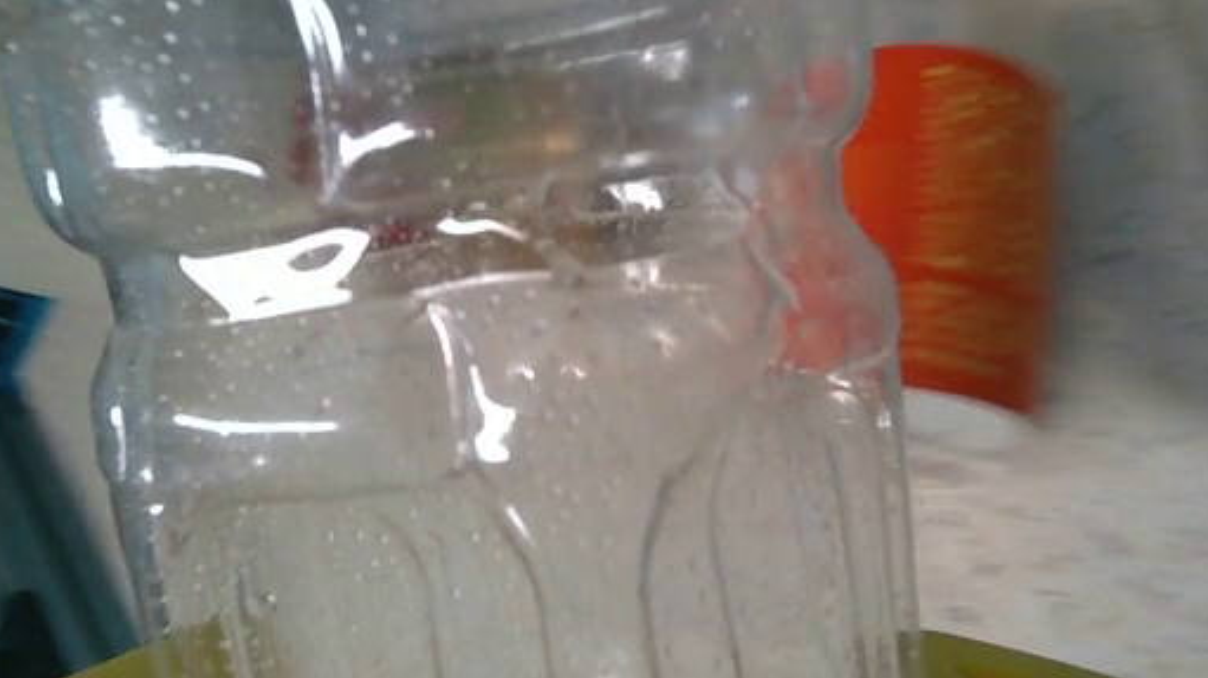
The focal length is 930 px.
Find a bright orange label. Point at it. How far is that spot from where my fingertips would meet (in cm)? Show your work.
Where the fingertips would meet: at (596, 671), depth: about 9.3 cm
Bright orange label: at (949, 154), depth: about 17.9 cm
Forward = object depth - fingertip depth = 17.9 - 9.3 = 8.6 cm
Right of the fingertips: about 7.0 cm
Down from the fingertips: about -6.8 cm
Distance = sqrt(forward^2 + right^2 + down^2) = sqrt(8.6^2 + 7.0^2 + (-6.8)^2) = 13.0 cm
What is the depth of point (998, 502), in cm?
21.1
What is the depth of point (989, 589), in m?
0.207
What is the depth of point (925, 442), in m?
0.224
